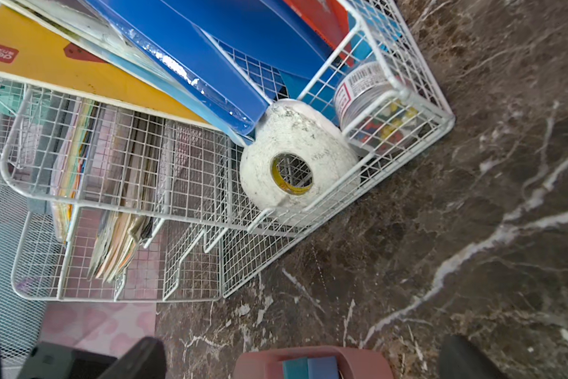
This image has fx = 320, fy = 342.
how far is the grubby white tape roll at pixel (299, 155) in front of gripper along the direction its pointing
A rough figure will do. 18 cm
